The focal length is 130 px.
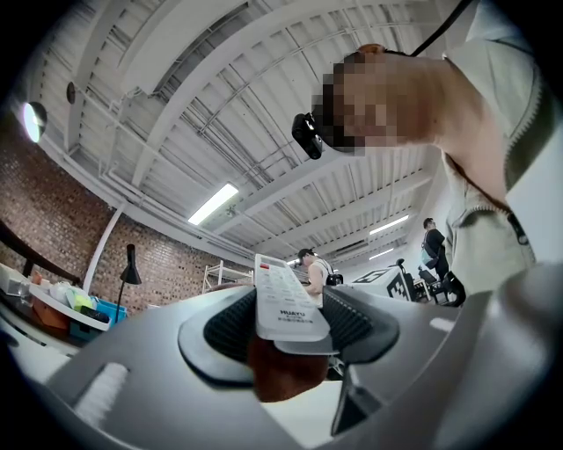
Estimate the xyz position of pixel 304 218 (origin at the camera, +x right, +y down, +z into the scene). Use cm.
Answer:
(51.0, -11.2, 340.8)

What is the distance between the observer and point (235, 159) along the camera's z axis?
194.6cm

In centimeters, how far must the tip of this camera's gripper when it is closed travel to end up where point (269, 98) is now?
201.0

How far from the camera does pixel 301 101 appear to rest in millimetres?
1366

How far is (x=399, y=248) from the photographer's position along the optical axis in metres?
4.11

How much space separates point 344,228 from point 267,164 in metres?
3.15

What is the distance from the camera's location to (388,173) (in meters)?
2.39

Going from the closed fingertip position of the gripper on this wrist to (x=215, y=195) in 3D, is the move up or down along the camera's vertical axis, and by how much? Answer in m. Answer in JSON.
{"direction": "up", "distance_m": 0.433}

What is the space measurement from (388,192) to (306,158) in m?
2.19

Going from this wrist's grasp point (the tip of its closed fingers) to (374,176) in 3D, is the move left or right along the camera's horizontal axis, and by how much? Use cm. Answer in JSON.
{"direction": "right", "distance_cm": 187.9}

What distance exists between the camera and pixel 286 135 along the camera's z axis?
1.74m

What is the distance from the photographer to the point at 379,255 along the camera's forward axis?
14.333 feet

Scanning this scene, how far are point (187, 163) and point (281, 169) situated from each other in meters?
1.58

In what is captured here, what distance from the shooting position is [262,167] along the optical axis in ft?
6.97

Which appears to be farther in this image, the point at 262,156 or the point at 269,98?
the point at 262,156

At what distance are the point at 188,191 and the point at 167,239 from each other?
3.732ft

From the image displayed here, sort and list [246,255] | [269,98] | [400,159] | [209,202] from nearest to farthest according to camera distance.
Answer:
1. [269,98]
2. [209,202]
3. [400,159]
4. [246,255]

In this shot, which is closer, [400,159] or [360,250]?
[400,159]

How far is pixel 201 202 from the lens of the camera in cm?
252.8

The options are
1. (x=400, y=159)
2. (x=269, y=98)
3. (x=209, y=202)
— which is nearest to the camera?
(x=269, y=98)

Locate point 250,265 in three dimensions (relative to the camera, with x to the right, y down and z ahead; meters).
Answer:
(-1.134, 1.416, 4.194)

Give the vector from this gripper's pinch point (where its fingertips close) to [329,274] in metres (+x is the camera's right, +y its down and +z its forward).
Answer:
(0.473, 0.510, 1.247)

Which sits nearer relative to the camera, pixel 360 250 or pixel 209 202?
pixel 209 202

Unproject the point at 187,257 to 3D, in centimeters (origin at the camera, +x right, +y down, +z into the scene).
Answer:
(-215.3, 78.4, 254.6)

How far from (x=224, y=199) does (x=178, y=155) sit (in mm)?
1136

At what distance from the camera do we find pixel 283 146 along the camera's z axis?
1.87m

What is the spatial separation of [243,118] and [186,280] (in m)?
3.12
